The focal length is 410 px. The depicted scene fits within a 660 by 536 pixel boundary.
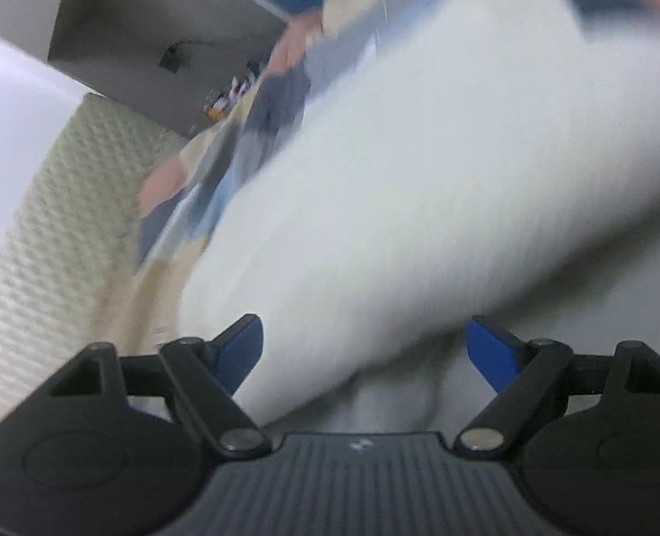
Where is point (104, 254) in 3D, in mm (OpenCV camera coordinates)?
(-680, -26, 1104)

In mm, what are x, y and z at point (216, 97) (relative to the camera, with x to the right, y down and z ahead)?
(-495, -707, 1585)

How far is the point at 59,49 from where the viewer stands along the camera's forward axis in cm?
120.3

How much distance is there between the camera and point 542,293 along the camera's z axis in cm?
18.5

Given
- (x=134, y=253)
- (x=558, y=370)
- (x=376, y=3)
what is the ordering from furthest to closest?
1. (x=134, y=253)
2. (x=376, y=3)
3. (x=558, y=370)

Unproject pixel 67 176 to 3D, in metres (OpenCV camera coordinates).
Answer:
(-0.851, -0.267, 1.099)

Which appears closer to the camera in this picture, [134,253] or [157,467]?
[157,467]

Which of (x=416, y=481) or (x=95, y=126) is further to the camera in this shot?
(x=95, y=126)

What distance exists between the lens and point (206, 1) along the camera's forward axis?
1.33 metres

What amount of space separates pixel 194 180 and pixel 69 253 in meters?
0.54

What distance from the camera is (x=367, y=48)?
1.705 feet

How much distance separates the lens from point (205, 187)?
2.666 feet

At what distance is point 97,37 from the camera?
52.40 inches

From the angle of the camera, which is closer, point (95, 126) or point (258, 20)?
point (95, 126)

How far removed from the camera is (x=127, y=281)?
112.1 cm

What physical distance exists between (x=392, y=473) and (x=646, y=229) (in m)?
0.17

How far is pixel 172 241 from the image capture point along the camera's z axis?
0.77m

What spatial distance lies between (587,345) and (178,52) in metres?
1.85

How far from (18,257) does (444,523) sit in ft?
4.24

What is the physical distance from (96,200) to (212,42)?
86.7 centimetres

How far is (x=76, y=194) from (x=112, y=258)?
0.24 m

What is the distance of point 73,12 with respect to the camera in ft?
3.67

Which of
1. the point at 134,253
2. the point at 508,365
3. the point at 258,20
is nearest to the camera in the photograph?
the point at 508,365
